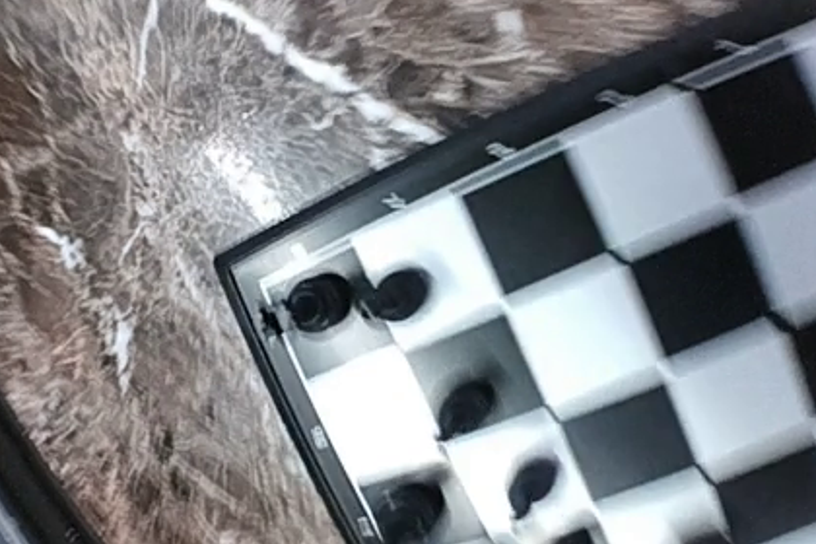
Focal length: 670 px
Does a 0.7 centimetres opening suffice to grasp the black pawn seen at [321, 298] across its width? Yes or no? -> No
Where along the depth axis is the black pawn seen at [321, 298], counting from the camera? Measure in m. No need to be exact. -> Approximately 0.18 metres.
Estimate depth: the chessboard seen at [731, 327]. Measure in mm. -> About 161 millimetres.
